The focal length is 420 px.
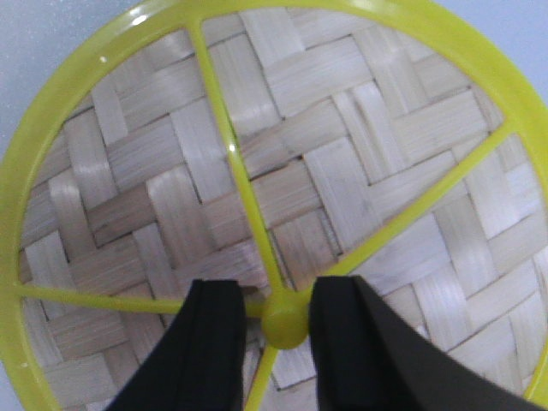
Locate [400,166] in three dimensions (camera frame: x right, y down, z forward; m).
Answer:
(0.041, -0.009, 0.135)

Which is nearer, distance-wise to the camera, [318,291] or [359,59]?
[318,291]

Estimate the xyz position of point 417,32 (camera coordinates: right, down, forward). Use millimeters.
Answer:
(48, -54, 140)

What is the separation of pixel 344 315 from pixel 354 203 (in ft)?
0.143

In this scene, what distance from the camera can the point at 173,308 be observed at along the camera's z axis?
5.31 inches

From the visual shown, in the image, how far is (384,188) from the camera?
0.437ft

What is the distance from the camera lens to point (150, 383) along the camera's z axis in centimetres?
7.5

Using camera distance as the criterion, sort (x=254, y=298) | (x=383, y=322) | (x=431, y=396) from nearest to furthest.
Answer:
(x=431, y=396) → (x=383, y=322) → (x=254, y=298)

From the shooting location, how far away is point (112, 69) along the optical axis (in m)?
0.143

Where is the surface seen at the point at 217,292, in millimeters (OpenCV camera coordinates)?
(-13, 24, 105)

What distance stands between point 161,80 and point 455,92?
0.097 m

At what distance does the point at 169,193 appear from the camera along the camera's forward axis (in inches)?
5.34

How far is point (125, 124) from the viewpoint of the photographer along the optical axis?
5.52 inches

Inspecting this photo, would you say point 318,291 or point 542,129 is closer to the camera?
point 318,291

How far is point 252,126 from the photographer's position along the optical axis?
0.440ft

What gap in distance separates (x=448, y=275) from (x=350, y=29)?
8.6cm

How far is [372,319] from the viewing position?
0.091 meters

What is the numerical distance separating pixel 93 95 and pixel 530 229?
0.507ft

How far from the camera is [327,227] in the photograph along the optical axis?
131mm

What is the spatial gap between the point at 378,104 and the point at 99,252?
0.104 meters

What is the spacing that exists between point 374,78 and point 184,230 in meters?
0.079

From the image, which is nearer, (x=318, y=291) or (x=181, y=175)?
(x=318, y=291)

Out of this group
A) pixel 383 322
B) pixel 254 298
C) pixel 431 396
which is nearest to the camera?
pixel 431 396
